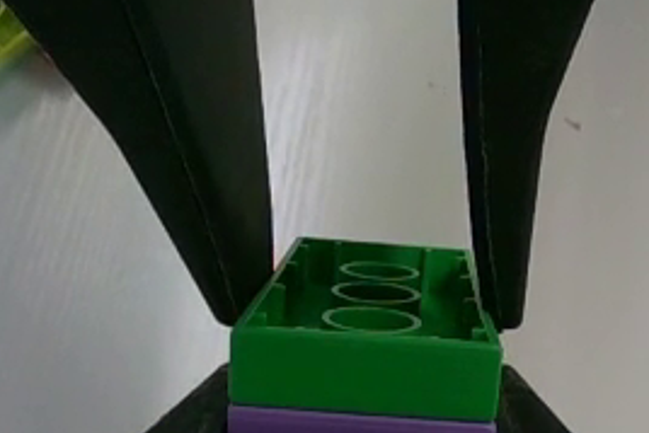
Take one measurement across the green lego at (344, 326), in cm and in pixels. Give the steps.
Actual span: about 3.1 cm
Edge pixels: (242, 319), (498, 338)
Span in the image = sqrt((498 - 242)^2 + (338 - 319)^2) = 257 px
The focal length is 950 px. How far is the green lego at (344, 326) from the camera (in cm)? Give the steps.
Depth = focal length * actual span / span in the image = 950 * 3.1 / 257 = 11.5 cm
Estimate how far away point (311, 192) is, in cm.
37.1
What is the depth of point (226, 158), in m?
0.12
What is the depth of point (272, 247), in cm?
14.1
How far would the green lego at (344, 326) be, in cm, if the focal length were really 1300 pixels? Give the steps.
Depth = focal length * actual span / span in the image = 1300 * 3.1 / 257 = 15.7 cm
